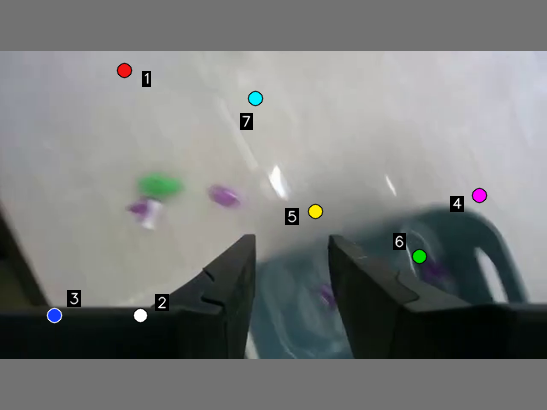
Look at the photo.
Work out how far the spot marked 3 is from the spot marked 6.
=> 8.1 inches
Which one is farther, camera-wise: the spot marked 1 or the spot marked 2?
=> the spot marked 1
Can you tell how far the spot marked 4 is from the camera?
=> 7.3 inches
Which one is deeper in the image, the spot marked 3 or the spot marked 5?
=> the spot marked 5
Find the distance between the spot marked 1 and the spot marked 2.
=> 10.2 inches
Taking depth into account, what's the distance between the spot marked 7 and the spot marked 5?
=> 3.8 inches
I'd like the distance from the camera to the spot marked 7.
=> 8.4 inches
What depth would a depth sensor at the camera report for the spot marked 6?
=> 7.6 inches
